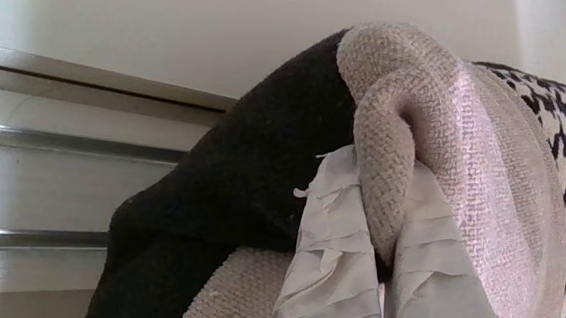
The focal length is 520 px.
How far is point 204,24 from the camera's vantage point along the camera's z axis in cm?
34.6

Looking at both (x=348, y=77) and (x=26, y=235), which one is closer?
(x=348, y=77)

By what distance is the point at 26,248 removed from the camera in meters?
0.277

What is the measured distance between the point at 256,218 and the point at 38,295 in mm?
180

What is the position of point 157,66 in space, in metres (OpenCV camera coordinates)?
(-0.076, -0.056, 0.330)

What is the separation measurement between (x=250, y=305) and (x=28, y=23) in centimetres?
22.4

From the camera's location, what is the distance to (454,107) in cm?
13.5

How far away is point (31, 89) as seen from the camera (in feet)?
0.954

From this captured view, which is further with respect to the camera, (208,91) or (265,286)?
(208,91)

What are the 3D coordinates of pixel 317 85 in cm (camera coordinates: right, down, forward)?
(1.1, -2.3, 16.3)

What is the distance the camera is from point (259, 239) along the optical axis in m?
0.152

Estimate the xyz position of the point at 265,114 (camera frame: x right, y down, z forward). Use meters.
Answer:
(-0.005, -0.014, 0.170)

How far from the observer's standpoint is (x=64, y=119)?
0.981 ft

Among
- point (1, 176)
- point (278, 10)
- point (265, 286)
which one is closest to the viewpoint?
point (265, 286)

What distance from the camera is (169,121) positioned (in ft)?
1.095

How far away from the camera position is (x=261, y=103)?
173 millimetres

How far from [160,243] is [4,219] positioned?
0.146 m

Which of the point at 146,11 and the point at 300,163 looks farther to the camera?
the point at 146,11

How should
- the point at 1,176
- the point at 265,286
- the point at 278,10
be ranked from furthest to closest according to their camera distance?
the point at 278,10
the point at 1,176
the point at 265,286

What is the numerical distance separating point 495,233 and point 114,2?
26.0cm

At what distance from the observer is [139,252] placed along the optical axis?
0.174 metres

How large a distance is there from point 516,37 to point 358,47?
1.514 ft

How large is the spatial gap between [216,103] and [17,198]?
13.0 cm
